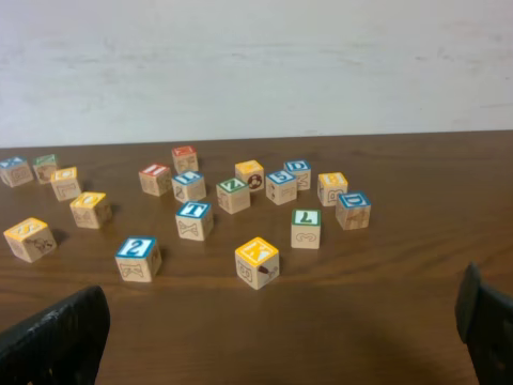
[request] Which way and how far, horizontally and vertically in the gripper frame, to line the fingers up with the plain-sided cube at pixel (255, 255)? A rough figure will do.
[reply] left: 2 cm / down: 11 cm
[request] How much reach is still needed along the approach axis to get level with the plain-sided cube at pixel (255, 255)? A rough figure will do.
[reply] 19 cm
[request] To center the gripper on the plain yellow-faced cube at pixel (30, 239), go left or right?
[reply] left
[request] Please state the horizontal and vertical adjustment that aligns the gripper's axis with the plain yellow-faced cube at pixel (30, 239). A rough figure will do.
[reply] left: 25 cm / down: 11 cm
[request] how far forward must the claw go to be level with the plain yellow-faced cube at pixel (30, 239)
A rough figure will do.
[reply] 22 cm
